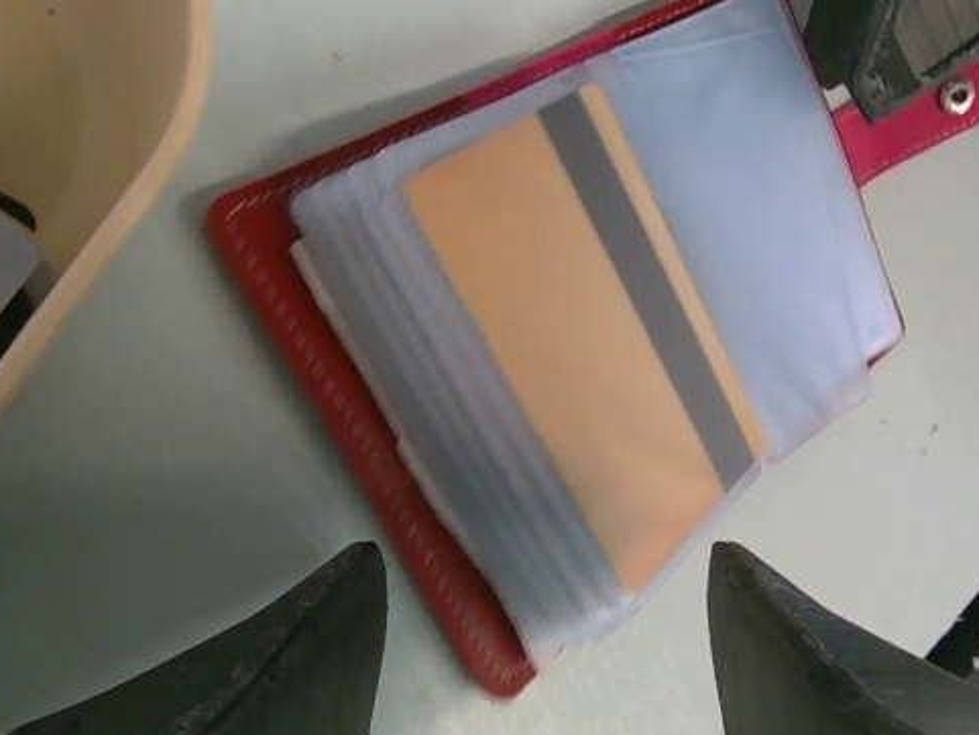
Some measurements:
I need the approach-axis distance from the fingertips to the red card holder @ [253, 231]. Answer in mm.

I'd say 40 mm.

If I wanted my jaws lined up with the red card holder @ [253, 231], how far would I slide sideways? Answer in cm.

Best guess: 4.8 cm to the left.

